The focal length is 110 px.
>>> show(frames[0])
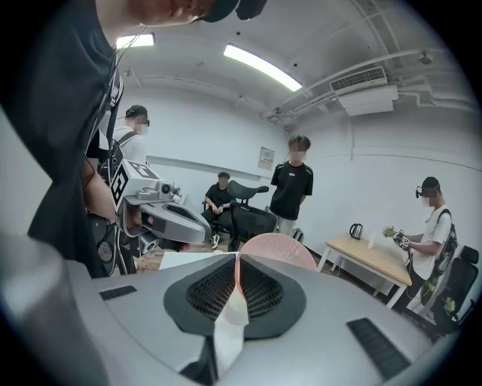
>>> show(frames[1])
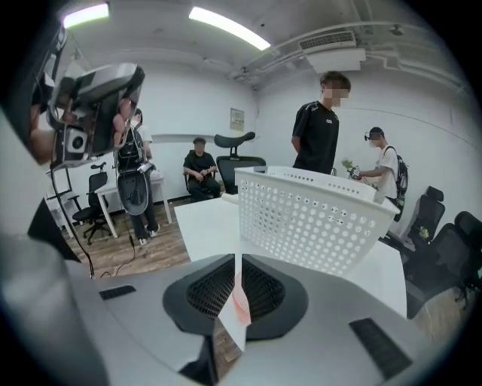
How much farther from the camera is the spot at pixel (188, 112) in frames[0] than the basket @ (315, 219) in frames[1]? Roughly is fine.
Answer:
1.9 meters
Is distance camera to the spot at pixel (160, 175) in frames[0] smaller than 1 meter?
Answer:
no
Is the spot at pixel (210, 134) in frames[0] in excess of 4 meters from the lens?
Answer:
no
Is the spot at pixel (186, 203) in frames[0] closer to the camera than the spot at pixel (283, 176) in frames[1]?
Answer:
no
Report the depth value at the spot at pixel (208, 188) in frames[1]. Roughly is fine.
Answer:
2.1 meters
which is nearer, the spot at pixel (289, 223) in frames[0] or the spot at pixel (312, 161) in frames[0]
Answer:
the spot at pixel (289, 223) in frames[0]
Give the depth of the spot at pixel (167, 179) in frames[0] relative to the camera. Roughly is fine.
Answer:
2.3 meters
